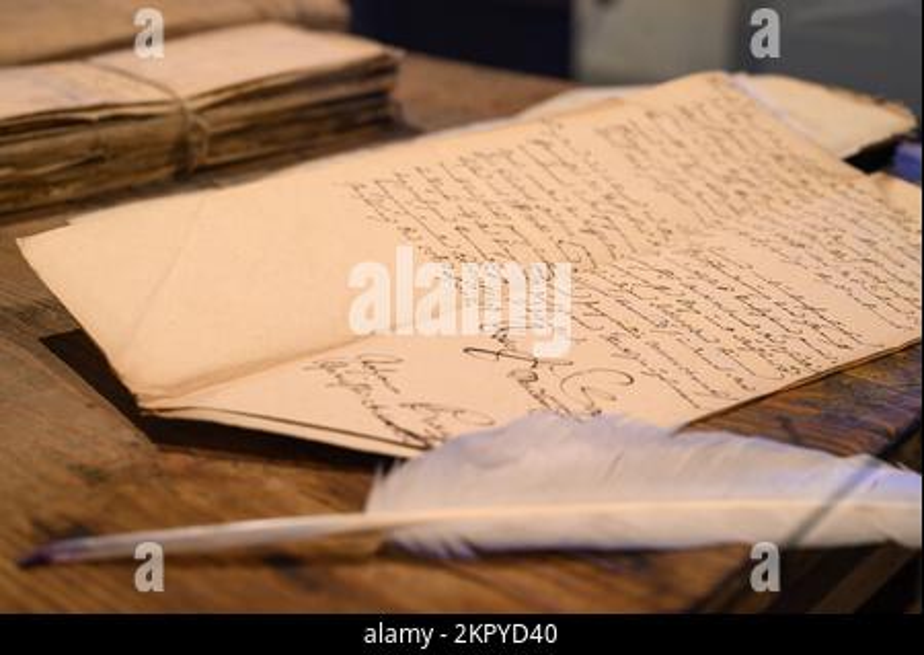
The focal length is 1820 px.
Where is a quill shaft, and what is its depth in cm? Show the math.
Pixel: (385, 524)
Endpoints: (21, 561), (914, 506)
Size in the image = √((914 − 21)² + (561 − 506)²) = 895 px
Physical size ≈ 24.0 cm
Distance from the camera = focal length × physical size / size in the image = 1820 × 24.0 / 895 = 48.8 cm
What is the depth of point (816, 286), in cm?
62.7
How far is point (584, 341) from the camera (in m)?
0.579
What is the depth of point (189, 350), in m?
0.553
